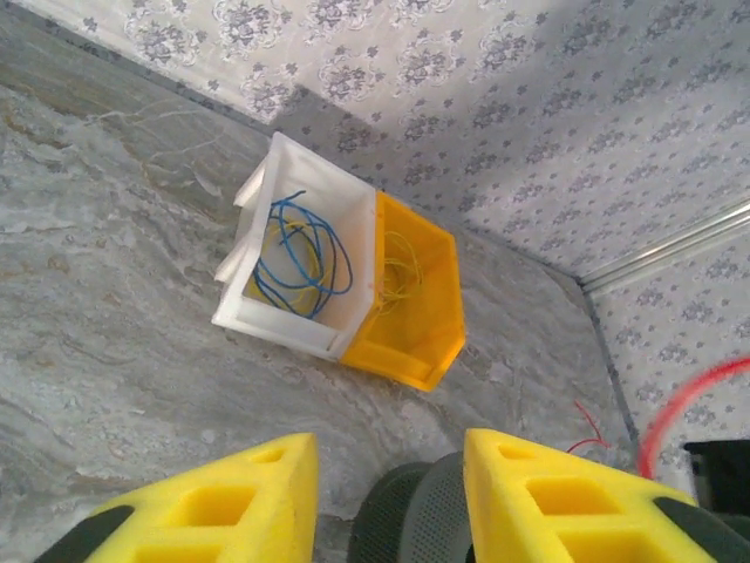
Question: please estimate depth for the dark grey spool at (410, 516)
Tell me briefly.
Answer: About 355 mm.

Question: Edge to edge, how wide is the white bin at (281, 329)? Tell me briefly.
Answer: Best guess: 135 mm.

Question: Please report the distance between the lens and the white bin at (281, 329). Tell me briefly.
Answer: 389 mm from the camera.

